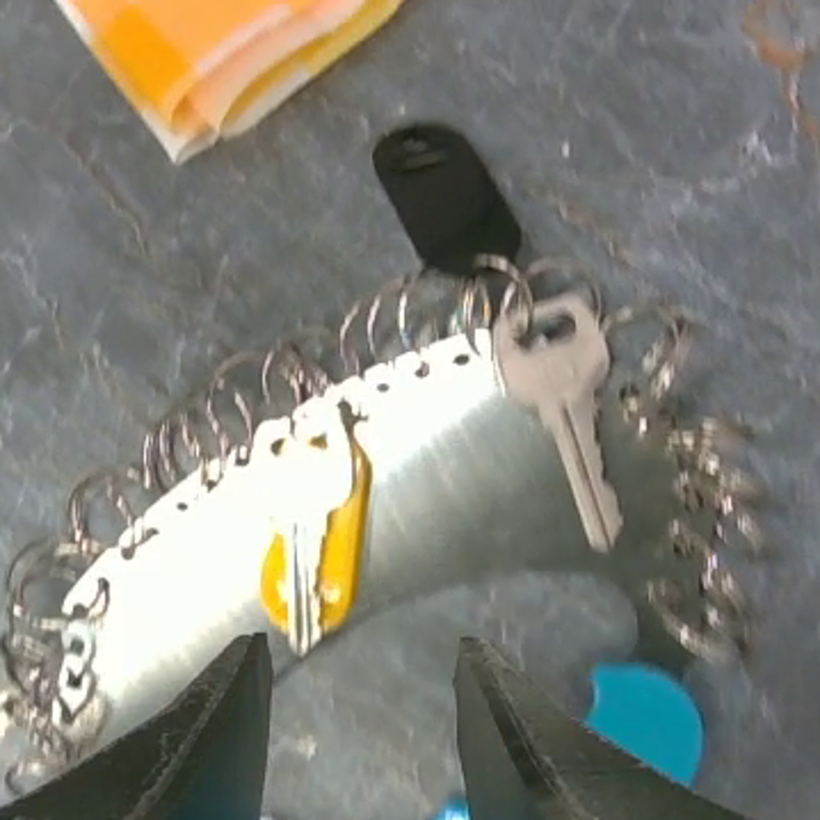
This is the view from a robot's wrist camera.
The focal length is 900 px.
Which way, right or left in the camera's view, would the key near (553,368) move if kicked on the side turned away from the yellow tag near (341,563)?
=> left
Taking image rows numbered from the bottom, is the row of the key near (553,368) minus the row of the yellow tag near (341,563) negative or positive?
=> positive
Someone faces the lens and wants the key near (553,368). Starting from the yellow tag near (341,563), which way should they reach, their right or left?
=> left
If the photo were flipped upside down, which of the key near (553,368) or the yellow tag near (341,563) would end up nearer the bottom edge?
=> the key
